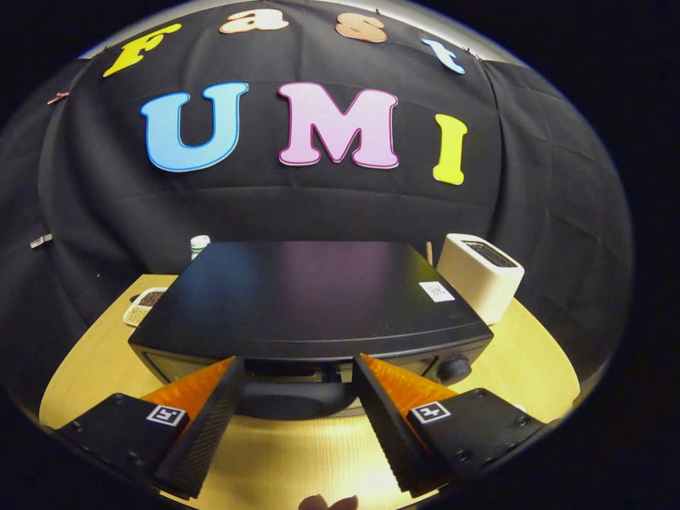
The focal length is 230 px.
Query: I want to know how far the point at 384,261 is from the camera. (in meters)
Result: 0.281 meters
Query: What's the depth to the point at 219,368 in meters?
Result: 0.108 meters
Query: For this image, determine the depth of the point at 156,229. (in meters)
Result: 0.561 meters
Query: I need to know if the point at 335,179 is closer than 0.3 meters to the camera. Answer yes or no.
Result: No
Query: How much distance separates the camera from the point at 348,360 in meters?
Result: 0.142 meters
